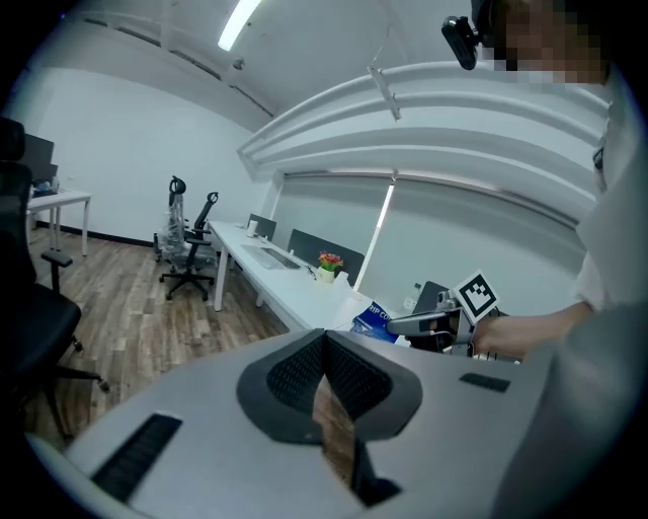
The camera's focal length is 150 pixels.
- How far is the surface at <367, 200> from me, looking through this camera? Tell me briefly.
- Around 1.36 m.
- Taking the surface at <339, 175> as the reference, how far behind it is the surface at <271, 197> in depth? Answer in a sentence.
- The gap is 0.70 m.
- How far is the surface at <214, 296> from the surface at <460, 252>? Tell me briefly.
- Roughly 2.34 m.
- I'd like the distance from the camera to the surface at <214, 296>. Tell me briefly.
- Estimated at 1.51 m.
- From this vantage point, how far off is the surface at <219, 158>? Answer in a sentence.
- It's 2.08 m away.
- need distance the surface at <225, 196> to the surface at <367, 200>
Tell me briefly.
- Approximately 2.47 m.
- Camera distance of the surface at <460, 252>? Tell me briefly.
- Maybe 0.85 m.
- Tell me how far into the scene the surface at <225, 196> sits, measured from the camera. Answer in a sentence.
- The camera is 2.38 m from the surface at <225, 196>.
